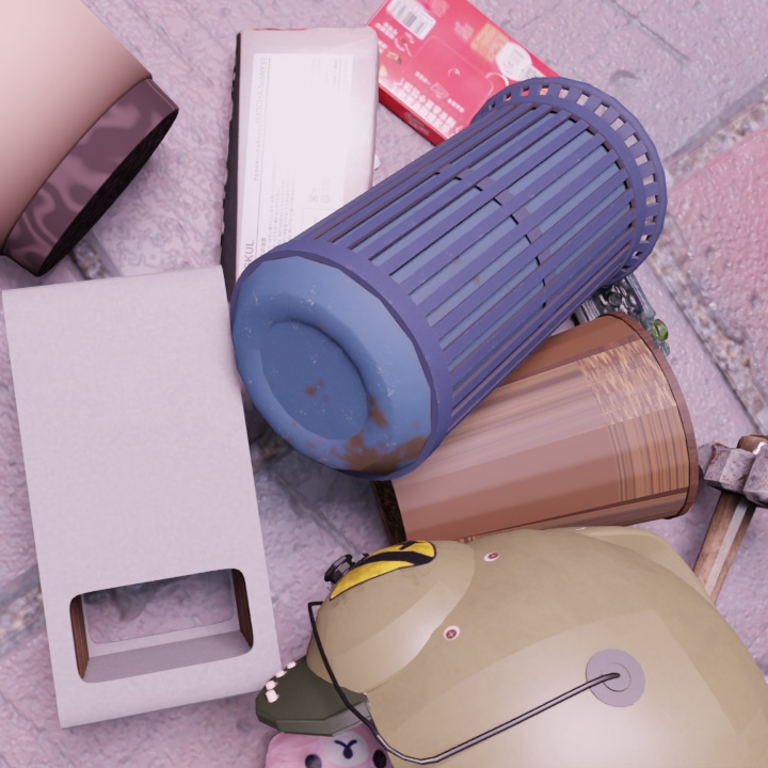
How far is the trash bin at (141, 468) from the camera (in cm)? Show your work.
Edges: (112, 278), (173, 708)
Actual span: about 25.0 cm
Span in the image = sqrt((173 - 112)^2 + (708 - 278)^2) = 434 px
Focal length: about 980 px
Distance from the camera = focal length * actual span / span in the image = 980 * 25.0 / 434 = 56.5 cm
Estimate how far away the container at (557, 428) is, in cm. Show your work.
Edges: (374, 484), (694, 430)
Actual span: about 19.8 cm
Span in the image = sqrt((694 - 374)^2 + (484 - 430)^2) = 325 px
Distance from the camera = focal length * actual span / span in the image = 980 * 19.8 / 325 = 59.7 cm
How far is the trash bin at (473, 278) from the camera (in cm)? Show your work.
Edges: (259, 413), (652, 141)
Actual span: about 26.3 cm
Span in the image = sqrt((652 - 259)^2 + (413 - 141)^2) = 478 px
Distance from the camera = focal length * actual span / span in the image = 980 * 26.3 / 478 = 53.9 cm
